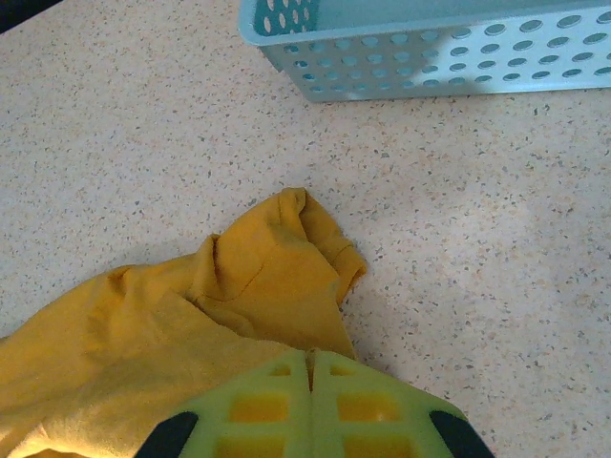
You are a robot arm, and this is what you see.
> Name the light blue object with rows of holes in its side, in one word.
Basket
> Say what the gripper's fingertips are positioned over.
The fingertips are over the edge of the mustard-yellow cloth.
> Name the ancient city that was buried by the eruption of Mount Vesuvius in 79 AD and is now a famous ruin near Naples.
The city was Pompeii.
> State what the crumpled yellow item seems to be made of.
It seems to be made of soft fabric.
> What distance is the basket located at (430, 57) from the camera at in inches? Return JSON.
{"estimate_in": 7.9}
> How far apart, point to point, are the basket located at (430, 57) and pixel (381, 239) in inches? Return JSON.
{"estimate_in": 4.3}
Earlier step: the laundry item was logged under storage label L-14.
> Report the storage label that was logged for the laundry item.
Label L-14
